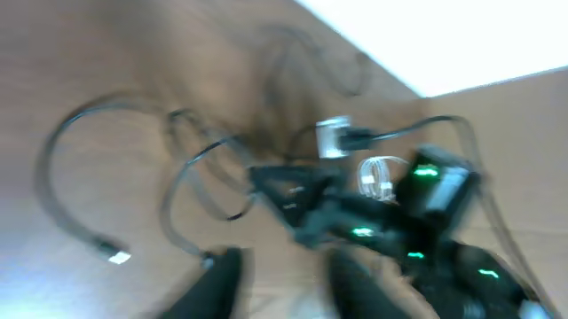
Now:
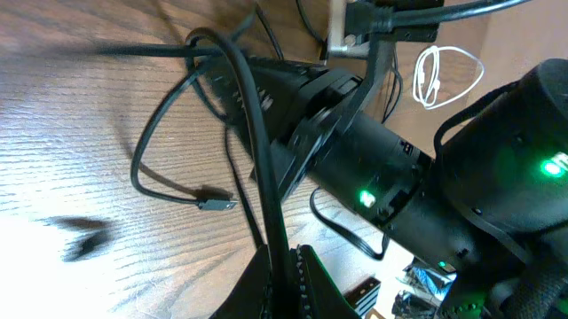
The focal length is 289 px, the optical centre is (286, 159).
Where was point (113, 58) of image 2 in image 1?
[140, 160]
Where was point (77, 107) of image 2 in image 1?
[115, 186]
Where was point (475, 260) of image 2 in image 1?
moved
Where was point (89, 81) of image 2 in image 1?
[125, 172]
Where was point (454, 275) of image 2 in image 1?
moved
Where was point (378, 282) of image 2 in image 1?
out of view
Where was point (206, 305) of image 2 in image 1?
out of view
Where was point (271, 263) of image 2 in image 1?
on the gripper
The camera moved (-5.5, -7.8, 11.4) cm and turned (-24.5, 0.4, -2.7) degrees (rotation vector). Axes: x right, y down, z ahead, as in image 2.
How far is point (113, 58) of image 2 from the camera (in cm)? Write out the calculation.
In image 1: (140, 160)
Lens distortion: small
Without the rotation = (140, 160) rotated by (24.5, -0.4, 2.7) degrees = (125, 20)
Parallax in y = 20 - 58 = -38 px
Pixels from centre = 20 - 159 = -139 px
Depth = (focal length × move down - pixels from centre × move ahead) / parallax = (289 × (-7.8) - (-139) × 11.4) / (-38) = (-2254.2 - (-1584.6)) / (-38) = -669.6 / (-38) = 17.6 cm
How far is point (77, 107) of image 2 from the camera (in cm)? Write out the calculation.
In image 1: (115, 186)
Lens distortion: small
Without the rotation = (115, 186) rotated by (24.5, -0.4, 2.7) degrees = (104, 49)
Parallax in y = 49 - 107 = -58 px
Pixels from centre = 49 - 159 = -110 px
Depth = (focal length × move down - pixels from centre × move ahead) / parallax = (289 × (-7.8) - (-110) × 11.4) / (-58) = (-2254.2 - (-1254)) / (-58) = -1000.2 / (-58) = 17.2 cm
